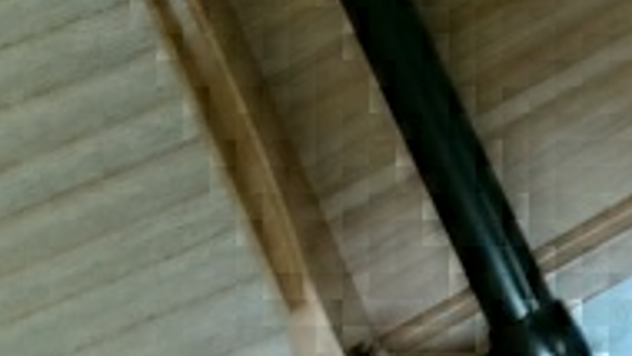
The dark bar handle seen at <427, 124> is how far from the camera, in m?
0.317 m

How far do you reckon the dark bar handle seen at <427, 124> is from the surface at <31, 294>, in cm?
17.1 cm

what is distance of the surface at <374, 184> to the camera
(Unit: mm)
382 mm

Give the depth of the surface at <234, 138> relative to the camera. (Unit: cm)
30.5 cm

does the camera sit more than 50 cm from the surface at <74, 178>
no

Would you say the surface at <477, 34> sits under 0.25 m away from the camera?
no

